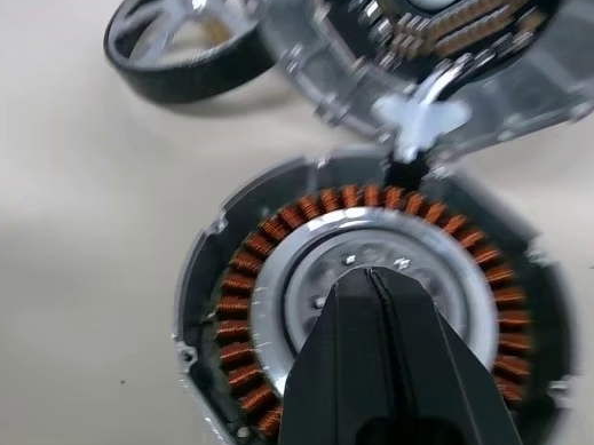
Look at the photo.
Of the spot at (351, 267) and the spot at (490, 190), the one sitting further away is the spot at (490, 190).
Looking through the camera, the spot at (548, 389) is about 9.8cm away.
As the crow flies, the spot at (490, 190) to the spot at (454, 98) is 5.1cm.
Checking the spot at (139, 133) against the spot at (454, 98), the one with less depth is the spot at (454, 98).
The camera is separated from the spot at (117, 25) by 18.3cm.
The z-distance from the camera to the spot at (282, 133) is 16.8cm.
